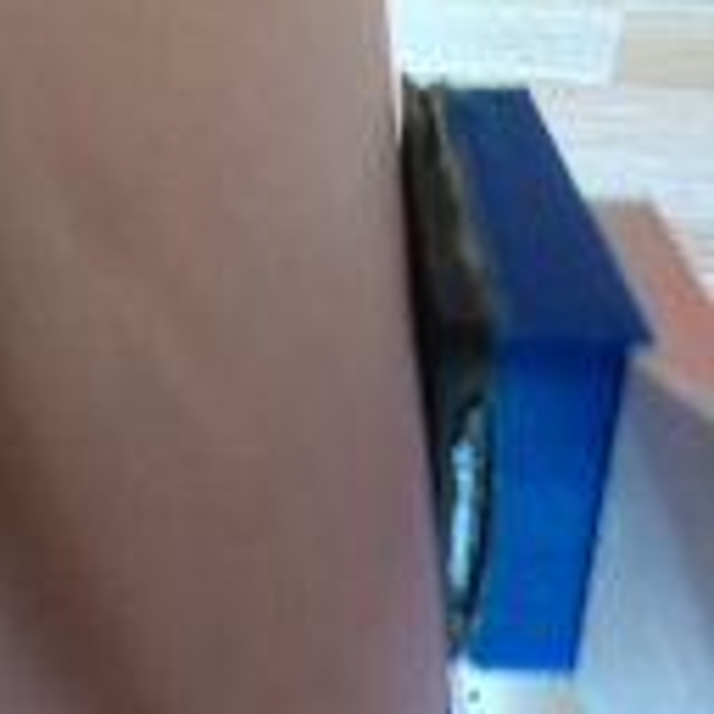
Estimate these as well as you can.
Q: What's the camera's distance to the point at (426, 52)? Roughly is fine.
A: Depth: 40 cm.
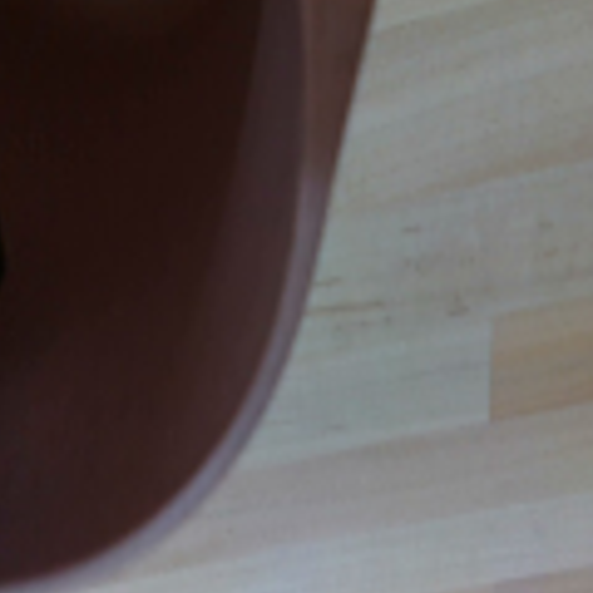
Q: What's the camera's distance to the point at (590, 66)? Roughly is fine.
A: Depth: 15 cm.
